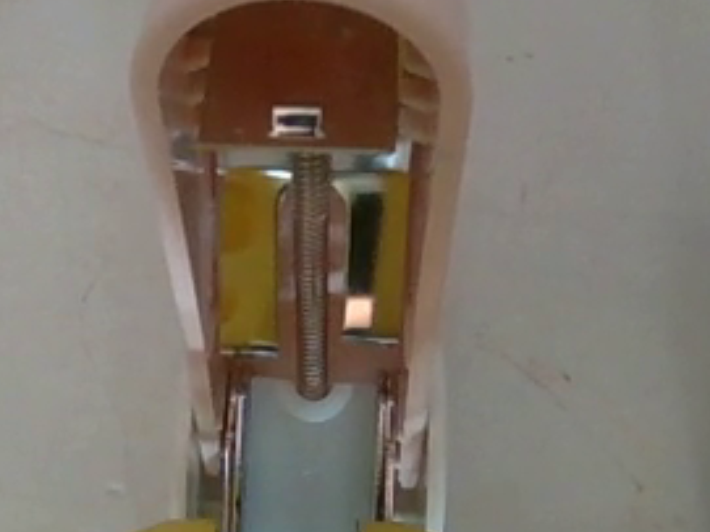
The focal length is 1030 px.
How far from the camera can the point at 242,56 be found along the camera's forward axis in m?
0.066

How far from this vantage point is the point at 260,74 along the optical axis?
0.218 ft

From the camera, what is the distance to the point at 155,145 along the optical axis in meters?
0.068

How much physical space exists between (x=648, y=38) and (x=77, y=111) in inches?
2.90

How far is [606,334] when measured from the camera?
0.127 meters

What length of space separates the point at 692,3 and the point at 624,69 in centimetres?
1.2

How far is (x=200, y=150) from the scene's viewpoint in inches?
2.75

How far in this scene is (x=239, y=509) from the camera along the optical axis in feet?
0.340

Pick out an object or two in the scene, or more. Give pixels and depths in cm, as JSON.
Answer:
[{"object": "pink stapler", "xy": [299, 79], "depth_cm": 6.7}]

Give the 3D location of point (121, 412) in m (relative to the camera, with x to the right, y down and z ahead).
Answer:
(-0.029, 0.018, 0.126)

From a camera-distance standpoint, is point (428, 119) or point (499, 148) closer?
point (428, 119)

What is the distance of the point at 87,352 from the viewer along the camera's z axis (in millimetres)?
127

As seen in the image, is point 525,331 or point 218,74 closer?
point 218,74

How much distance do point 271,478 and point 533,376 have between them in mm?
39

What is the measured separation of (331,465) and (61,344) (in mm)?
43

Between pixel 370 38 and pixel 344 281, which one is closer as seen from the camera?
pixel 370 38

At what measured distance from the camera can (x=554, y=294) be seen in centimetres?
12.8

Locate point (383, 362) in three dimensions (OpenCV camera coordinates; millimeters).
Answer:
(3, 9, 99)
